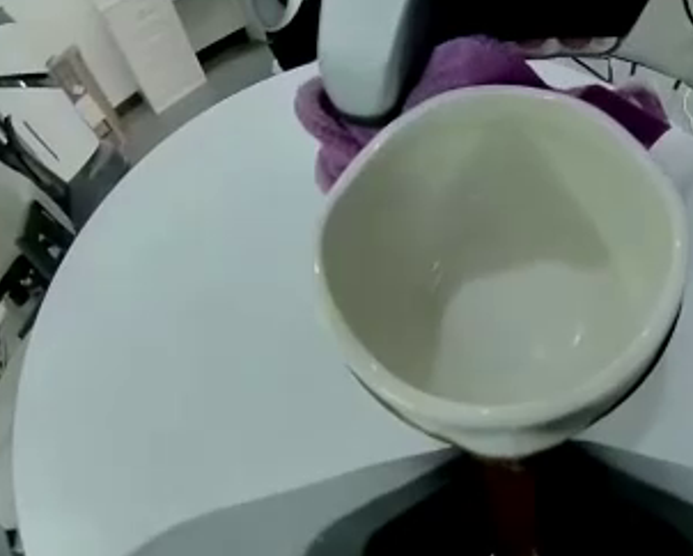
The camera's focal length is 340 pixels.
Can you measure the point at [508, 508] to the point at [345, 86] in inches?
5.1

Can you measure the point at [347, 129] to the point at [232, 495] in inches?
6.7

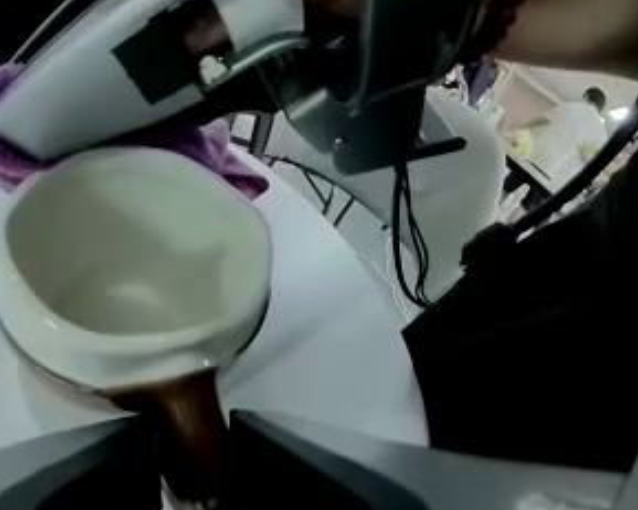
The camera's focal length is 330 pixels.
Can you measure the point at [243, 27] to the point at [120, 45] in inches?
1.3

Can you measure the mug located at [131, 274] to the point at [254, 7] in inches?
3.6

